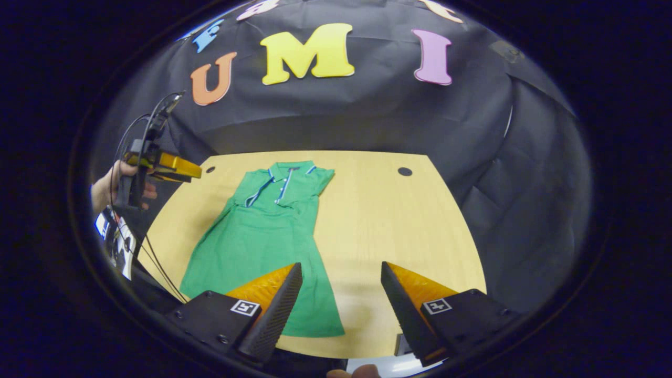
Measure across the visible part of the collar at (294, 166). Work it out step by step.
True size ≈ 16.6 cm
Edge pixels: (269, 174), (313, 161)
Size in pixels = √((313 − 269)² + (174 − 161)²) = 46 px
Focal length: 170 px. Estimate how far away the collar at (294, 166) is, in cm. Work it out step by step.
Depth = focal length × true size / size in pixels = 170 × 16.6 / 46 = 61.3 cm
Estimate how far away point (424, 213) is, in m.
0.400
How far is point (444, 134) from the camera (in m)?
0.542
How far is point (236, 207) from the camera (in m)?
0.427
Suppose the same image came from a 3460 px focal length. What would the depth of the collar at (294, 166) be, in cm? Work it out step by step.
Depth = focal length × true size / size in pixels = 3460 × 16.6 / 46 = 1248.6 cm
